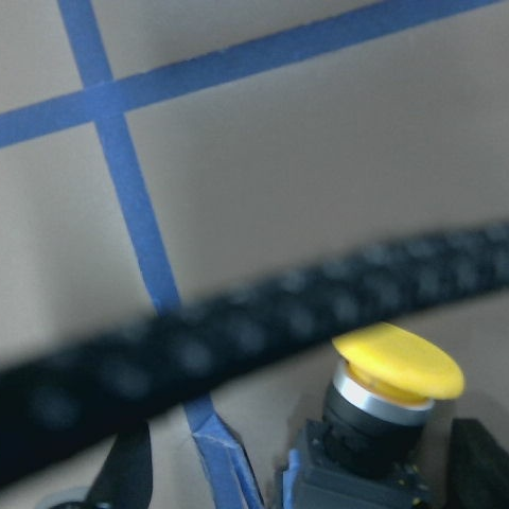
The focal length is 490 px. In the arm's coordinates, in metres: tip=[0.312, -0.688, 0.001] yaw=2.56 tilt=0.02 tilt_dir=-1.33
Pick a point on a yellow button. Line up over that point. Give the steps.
Yellow button: at (398, 365)
Spot straight below the gripper: (296, 432)
Offset right in the image ≈ 0.027 m
Offset up in the image ≈ 0.031 m
Image right, in the arm's axes = (cos(yaw), sin(yaw)) = (cos(2.56), sin(2.56)) = (-0.836, 0.549)
Image up, in the arm's axes = (-sin(yaw), cos(yaw)) = (-0.549, -0.836)
Move = offset right * image right + offset up * image up = 0.027 * (-0.836, 0.549) + 0.031 * (-0.549, -0.836) = (-0.040, -0.011) m
Target = tip + move = (0.312, -0.688) + (-0.040, -0.011) = (0.272, -0.699) m
Length of the move = sqrt((-0.040)^2 + (-0.011)^2) = 0.041 m
Lined up before moving (within 0.02 m)? 0.041 >= 0.02, so no
